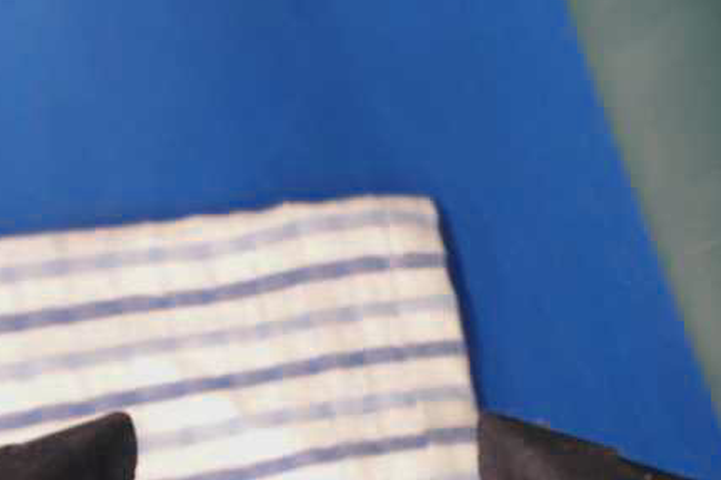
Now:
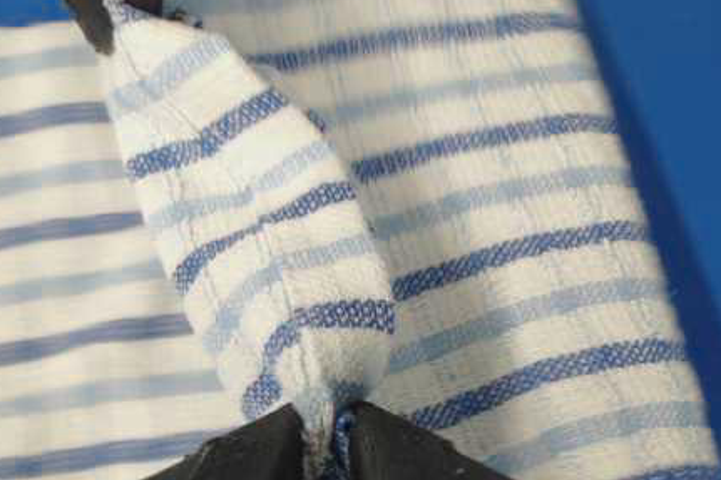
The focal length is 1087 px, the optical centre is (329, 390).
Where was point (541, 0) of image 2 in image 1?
out of view
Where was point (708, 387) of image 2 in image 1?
out of view
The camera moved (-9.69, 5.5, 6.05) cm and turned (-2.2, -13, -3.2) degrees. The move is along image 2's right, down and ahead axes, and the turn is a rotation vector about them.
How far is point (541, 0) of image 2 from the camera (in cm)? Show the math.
Match in image 1: out of view, so can't triangulate
Depth by eye ≈ 25.0 cm
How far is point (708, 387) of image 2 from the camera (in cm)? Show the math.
Match in image 1: out of view, so can't triangulate
Depth by eye ≈ 23.0 cm
